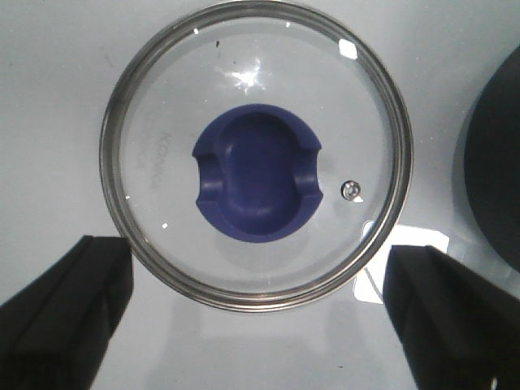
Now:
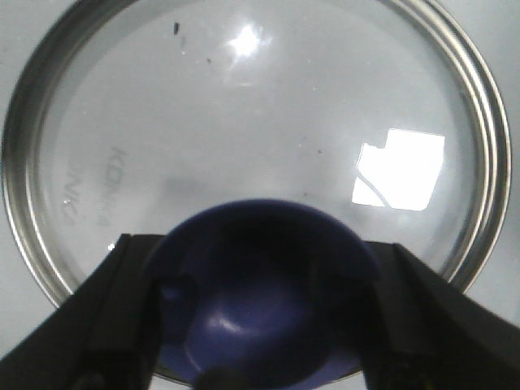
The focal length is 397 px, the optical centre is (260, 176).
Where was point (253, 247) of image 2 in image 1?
[248, 144]
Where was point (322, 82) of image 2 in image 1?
[292, 81]
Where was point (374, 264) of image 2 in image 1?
[311, 138]
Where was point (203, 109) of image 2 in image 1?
[220, 97]
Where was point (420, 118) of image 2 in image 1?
[352, 104]
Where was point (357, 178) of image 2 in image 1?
hidden
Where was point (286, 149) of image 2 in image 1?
hidden
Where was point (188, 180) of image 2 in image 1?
hidden
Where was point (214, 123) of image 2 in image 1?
[227, 106]
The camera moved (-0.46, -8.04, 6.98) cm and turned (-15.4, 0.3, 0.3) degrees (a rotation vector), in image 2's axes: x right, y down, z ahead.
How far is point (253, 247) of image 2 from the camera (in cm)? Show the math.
In image 1: (248, 144)
Lens distortion: small
Corrected for the turn = (248, 144) rotated by (15.4, -0.3, -0.3) degrees = (245, 31)
Shift in y = 31 - 247 = -216 px
Pixels from centre = 31 - 176 = -145 px
Depth = (focal length * move down - pixels from centre * move ahead) / shift = (397 * (-8.04) - (-145) * 6.98) / (-216) = (-3191.88 - (-1012.1)) / (-216) = -2179.78 / (-216) = 10.1 cm
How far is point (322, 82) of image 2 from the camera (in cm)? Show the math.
In image 1: (292, 81)
Lens distortion: small
Corrected for the turn = (292, 81) rotated by (15.4, -0.3, -0.3) degrees = (292, -43)
Shift in y = -43 - 82 = -125 px
Pixels from centre = -43 - 176 = -219 px
Depth = (focal length * move down - pixels from centre * move ahead) / shift = (397 * (-8.04) - (-219) * 6.98) / (-125) = (-3191.88 - (-1528.62)) / (-125) = -1663.26 / (-125) = 13.3 cm
